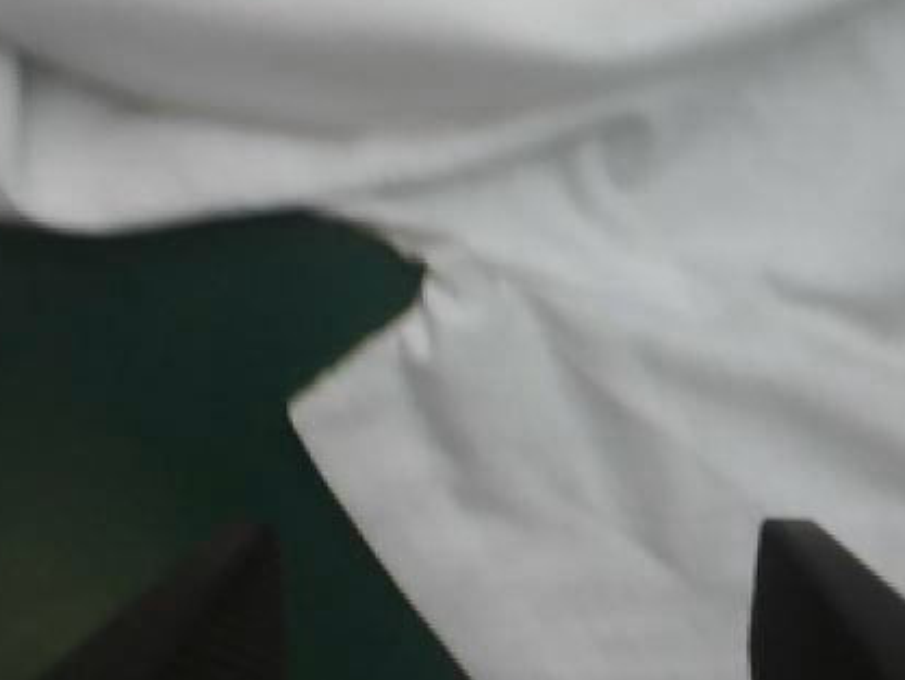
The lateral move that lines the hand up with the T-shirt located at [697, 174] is 49 mm to the right.
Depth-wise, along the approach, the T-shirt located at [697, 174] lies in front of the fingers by 178 mm.
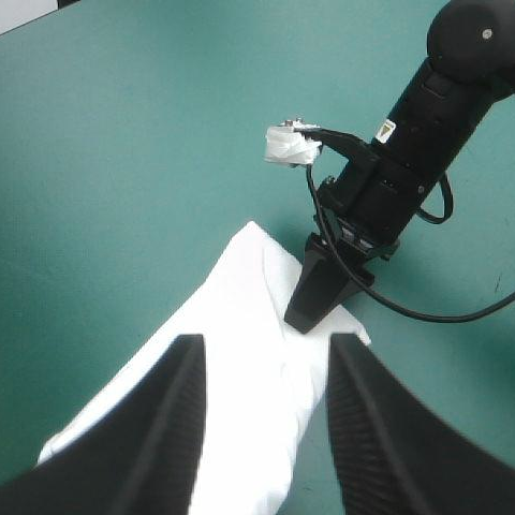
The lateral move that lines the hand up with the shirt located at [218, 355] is 38 mm to the left.
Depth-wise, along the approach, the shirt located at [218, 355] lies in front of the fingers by 270 mm.
